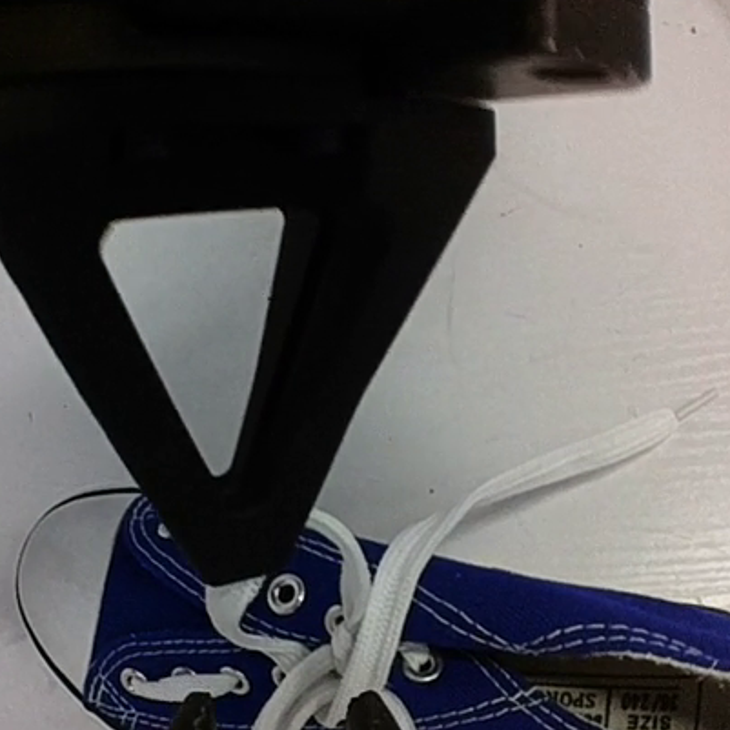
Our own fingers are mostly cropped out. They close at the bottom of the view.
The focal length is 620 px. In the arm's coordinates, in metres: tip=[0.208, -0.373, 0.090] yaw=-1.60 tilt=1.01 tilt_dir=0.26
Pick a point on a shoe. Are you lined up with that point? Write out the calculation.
Shoe: pixel (505, 647)
Going straight down, the gripper lands at: (417, 708)
Error right in the picture ≈ 0.033 m
Error up in the picture ≈ 0.011 m
Picture right, in the arm's axes = (cos(yaw), sin(yaw)) = (cos(-1.60), sin(-1.60)) = (-0.029, -1.000)
Picture up, in the arm's axes = (-sin(yaw), cos(yaw)) = (1.000, -0.029)
Move = error right × picture right + error up × picture up = 0.033 × (-0.029, -1.000) + 0.011 × (1.000, -0.029) = (0.010, -0.033) m
Target = tip + move = (0.208, -0.373) + (0.010, -0.033) = (0.218, -0.406) m
Distance to move = √(0.010² + (-0.033)²) = 0.034 m
Lined up (within 0.02 m)? 0.034 ≥ 0.02, so no
